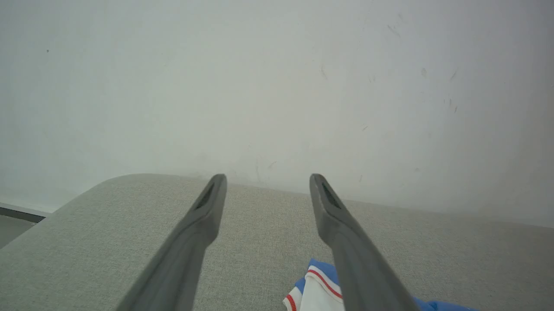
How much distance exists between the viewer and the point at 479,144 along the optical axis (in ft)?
1.561

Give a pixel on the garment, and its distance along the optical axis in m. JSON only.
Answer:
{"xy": [320, 289], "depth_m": 0.204}

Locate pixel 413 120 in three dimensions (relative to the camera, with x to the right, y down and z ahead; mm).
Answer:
(308, -65, 470)

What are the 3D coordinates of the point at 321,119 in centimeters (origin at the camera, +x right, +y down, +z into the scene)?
(10.4, -7.0, 48.9)

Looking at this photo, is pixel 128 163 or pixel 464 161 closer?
pixel 464 161

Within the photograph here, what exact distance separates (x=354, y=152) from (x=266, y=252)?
342 millimetres

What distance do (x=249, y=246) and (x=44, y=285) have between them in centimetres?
21.7

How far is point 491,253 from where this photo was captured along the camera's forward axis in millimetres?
304

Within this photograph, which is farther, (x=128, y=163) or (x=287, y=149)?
(x=128, y=163)

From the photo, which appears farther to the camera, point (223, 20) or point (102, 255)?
point (223, 20)

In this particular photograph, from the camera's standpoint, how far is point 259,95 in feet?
1.579

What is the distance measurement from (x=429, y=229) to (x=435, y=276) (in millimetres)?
122

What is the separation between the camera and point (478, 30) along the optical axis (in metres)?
0.394

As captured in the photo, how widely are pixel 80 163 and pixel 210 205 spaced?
2.479 feet

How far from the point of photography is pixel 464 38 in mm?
401

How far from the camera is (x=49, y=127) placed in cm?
56.6

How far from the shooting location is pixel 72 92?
1.705 ft

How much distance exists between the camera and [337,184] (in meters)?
0.550
